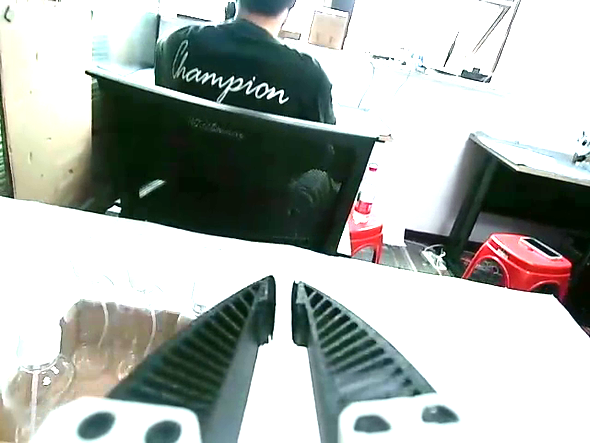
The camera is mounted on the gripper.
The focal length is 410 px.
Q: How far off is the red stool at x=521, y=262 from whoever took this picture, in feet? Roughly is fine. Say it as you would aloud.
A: six feet
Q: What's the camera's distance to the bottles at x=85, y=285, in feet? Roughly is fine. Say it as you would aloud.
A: one foot
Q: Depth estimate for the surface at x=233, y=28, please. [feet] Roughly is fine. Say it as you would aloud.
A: three feet
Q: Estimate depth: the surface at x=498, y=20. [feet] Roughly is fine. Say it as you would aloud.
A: seven feet
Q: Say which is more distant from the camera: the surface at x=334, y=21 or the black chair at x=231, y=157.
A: the surface at x=334, y=21
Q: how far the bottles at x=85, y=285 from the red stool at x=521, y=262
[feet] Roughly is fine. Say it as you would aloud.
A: six feet
